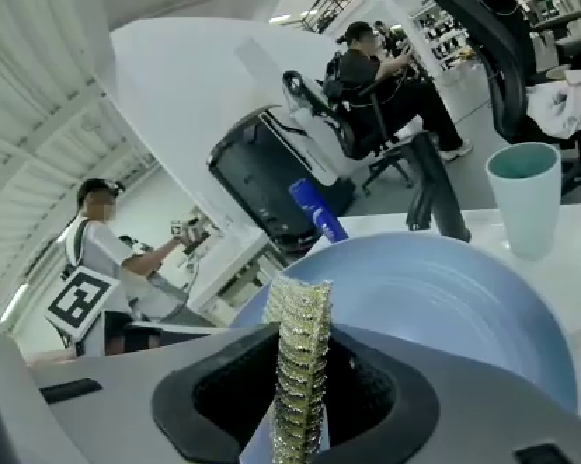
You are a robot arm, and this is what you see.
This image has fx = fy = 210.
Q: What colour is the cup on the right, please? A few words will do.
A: Pale green or mint
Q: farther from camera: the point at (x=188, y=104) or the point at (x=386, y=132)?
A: the point at (x=188, y=104)
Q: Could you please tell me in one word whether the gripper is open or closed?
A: Closed
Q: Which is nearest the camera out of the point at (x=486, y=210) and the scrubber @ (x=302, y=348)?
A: the scrubber @ (x=302, y=348)
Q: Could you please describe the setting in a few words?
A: An indoor workshop or lab
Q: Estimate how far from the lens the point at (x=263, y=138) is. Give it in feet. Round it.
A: 4 feet
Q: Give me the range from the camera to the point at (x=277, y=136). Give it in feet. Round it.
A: 5 feet
